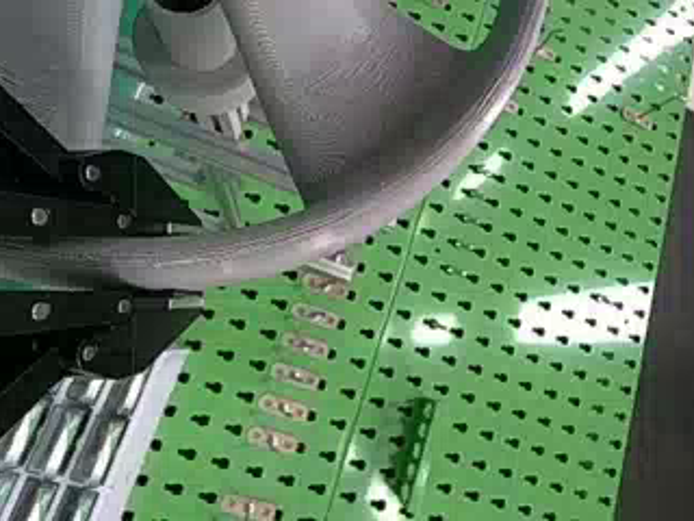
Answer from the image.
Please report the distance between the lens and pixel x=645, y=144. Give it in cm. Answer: I'd say 92.4 centimeters.
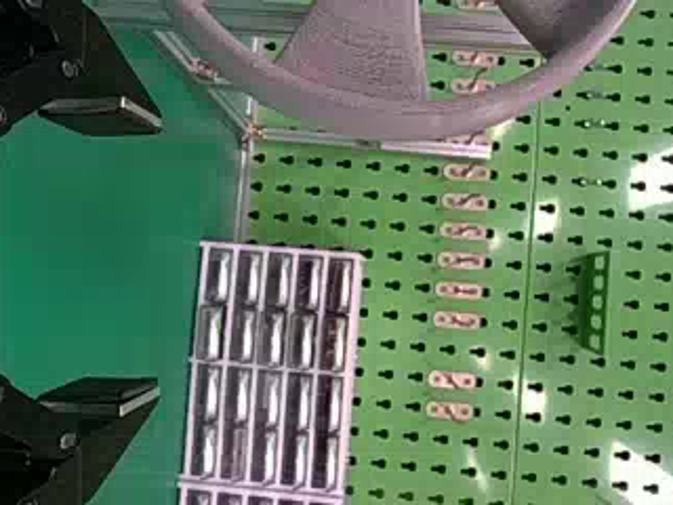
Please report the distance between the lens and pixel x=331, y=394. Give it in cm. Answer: I'd say 61.5 centimeters.
